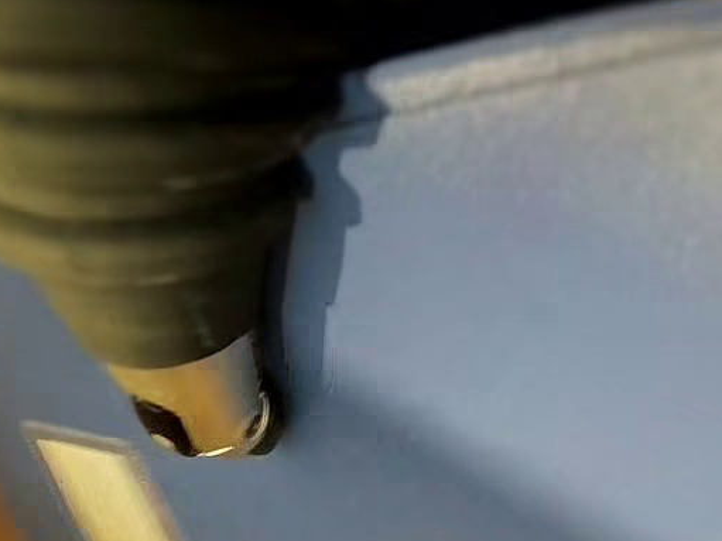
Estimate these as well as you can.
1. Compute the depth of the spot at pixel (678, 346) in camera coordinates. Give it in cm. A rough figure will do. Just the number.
7
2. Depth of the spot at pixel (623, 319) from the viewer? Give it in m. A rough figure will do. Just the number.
0.07
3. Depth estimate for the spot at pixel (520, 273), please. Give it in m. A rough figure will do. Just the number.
0.07
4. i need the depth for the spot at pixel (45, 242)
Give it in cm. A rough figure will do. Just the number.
8
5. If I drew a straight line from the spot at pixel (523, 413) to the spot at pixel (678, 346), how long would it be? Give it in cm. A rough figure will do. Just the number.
3
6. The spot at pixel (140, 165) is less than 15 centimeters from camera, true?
Yes
